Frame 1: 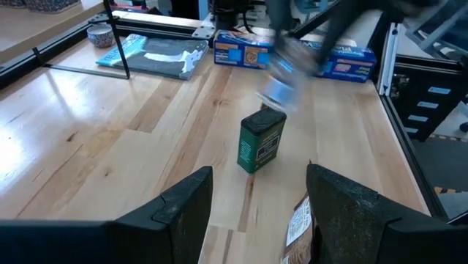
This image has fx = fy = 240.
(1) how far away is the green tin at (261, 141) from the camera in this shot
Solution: 11.6 in
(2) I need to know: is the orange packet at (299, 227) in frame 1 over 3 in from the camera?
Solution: Yes
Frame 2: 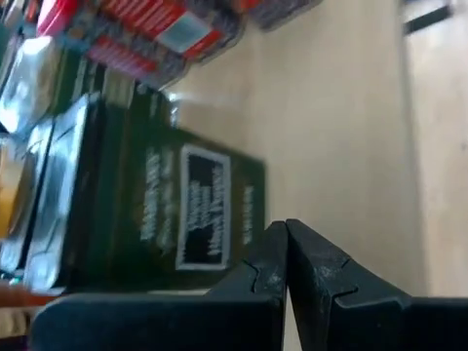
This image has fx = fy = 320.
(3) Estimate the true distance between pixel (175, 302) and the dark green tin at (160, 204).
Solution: 2.9 in
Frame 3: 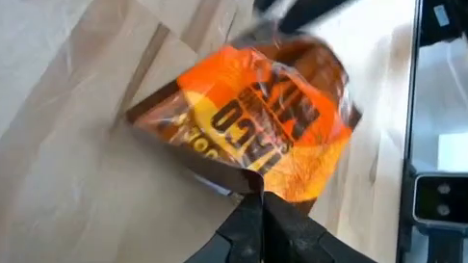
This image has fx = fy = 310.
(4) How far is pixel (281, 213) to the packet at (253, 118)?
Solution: 2.1 in
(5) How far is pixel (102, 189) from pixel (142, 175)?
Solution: 0.6 in
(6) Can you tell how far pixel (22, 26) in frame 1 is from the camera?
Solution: 11.9 in
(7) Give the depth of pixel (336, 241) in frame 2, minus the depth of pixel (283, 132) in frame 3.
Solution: -0.9 in
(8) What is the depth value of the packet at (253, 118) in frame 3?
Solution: 5.0 in
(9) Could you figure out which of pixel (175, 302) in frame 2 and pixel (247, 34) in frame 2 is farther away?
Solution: Pixel (247, 34) in frame 2
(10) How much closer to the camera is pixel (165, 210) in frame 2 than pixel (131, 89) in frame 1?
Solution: 14.1 in
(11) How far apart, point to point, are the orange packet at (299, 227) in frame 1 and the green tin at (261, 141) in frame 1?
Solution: 4.7 in
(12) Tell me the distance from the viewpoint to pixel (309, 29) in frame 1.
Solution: 20.8 in
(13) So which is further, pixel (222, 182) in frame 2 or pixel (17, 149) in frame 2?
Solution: Pixel (17, 149) in frame 2
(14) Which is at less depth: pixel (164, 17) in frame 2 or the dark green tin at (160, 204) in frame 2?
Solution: The dark green tin at (160, 204) in frame 2
